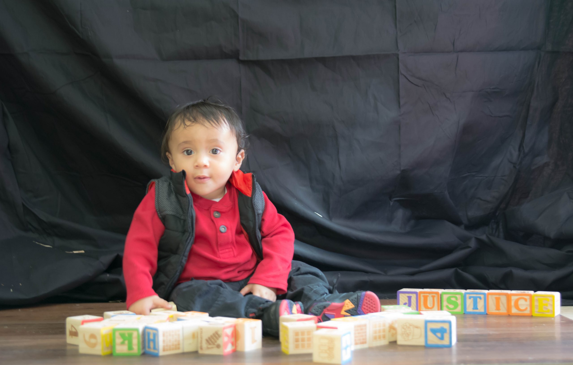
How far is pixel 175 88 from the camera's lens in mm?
1868

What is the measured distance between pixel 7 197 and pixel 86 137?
0.33m

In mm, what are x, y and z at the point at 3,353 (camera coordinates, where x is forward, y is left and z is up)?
(1094, 585, -353)

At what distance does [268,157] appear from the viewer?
1.95m

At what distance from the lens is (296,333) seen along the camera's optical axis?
3.44 ft

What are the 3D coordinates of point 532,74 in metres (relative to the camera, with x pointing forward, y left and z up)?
(1.98, -0.92, 0.40)

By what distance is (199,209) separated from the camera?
1.51 m

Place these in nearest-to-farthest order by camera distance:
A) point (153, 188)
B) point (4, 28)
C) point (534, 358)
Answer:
point (534, 358), point (153, 188), point (4, 28)

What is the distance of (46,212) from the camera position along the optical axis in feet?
6.20

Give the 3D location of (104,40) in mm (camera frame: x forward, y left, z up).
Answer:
(1811, 623, 486)

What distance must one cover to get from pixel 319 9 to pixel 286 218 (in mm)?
772

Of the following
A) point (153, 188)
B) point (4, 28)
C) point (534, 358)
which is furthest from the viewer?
point (4, 28)

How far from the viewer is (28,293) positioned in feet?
5.28

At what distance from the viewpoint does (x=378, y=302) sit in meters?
1.27

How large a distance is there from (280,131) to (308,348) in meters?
1.04

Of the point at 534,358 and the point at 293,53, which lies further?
the point at 293,53

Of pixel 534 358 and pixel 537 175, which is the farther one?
pixel 537 175

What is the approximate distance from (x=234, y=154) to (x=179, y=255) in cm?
33

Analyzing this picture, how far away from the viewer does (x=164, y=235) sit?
1.46 m

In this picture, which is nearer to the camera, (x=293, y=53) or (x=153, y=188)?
(x=153, y=188)

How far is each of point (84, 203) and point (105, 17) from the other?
666mm

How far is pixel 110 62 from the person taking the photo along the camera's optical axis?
1.82 metres

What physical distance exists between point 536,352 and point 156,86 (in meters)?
1.41
